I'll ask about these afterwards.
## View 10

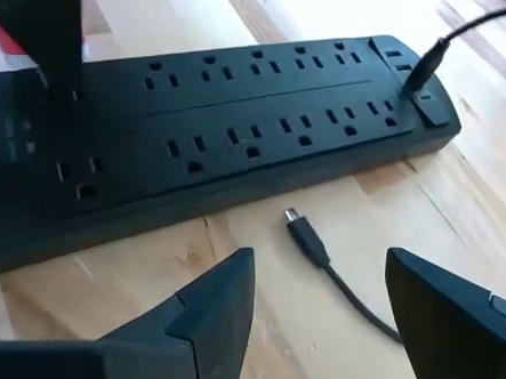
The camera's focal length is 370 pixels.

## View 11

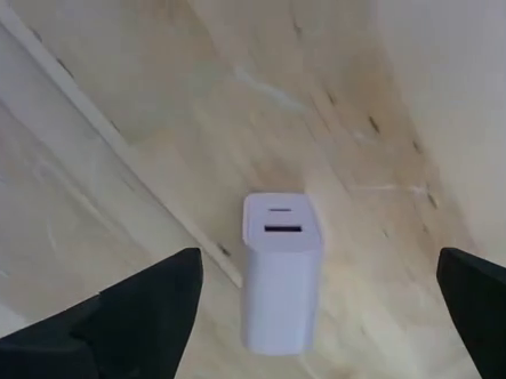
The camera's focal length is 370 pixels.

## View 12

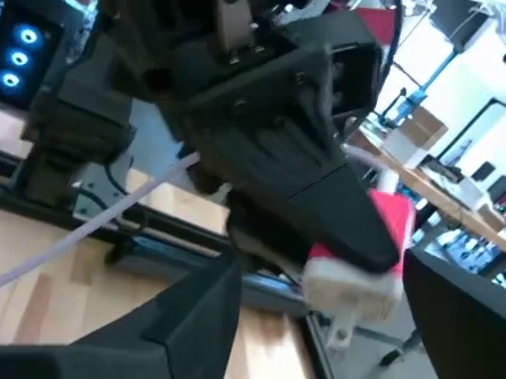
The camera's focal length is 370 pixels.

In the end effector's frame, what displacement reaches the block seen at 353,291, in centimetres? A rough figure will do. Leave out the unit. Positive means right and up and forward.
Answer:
(+1, -1, +0)
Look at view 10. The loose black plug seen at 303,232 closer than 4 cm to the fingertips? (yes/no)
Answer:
No.
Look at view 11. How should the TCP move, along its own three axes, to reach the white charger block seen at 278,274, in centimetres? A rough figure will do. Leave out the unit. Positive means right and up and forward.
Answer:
(-2, -1, +1)
